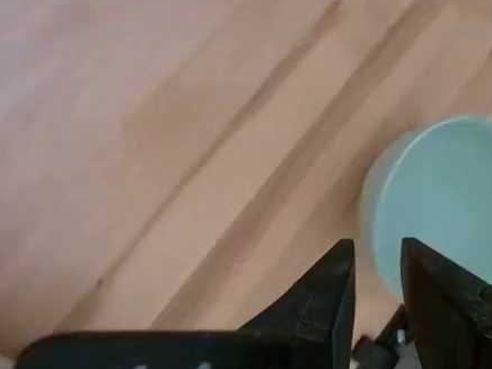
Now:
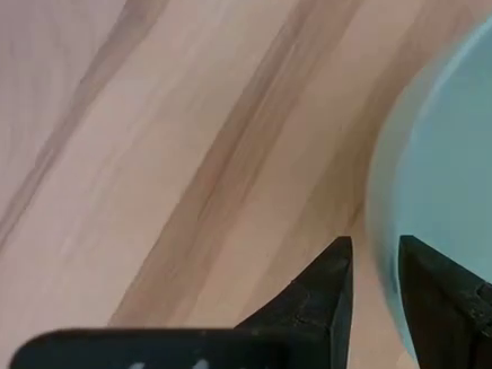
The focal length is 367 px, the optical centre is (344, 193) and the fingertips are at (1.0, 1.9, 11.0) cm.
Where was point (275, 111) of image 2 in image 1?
[311, 153]
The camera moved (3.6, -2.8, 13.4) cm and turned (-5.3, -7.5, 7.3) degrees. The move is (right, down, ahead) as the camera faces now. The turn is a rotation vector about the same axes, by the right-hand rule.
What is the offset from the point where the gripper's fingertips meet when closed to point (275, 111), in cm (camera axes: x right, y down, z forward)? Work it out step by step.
Same point in image 1: (311, 153)
Lens distortion: small
Without the rotation = (311, 153) rotated by (5.3, 7.5, -7.3) degrees = (352, 120)
Parallax in x = 352 - 275 = 77 px
Pixels from centre = 352 - 344 = 8 px
Depth = (focal length × move right - pixels from centre × move ahead) / parallax = (367 × 3.6 - 8 × 13.4) / 77 = (1321.2 - 107.2) / 77 = 1214 / 77 = 15.8 cm
Right of the camera = (x - centre x) × depth / focal length = (275 - 344) × 15.8 / 367 = -3.0 cm
Down from the camera = (y - centre y) × depth / focal length = (111 - 193) × 15.8 / 367 = -3.5 cm
From the fingertips = (right, down, depth) - fingertips = (-3.0, -3.5, 15.8) - (1.0, 1.9, 11.0) = (-4.0, -5.4, 4.8) cm
Between the fingers? no
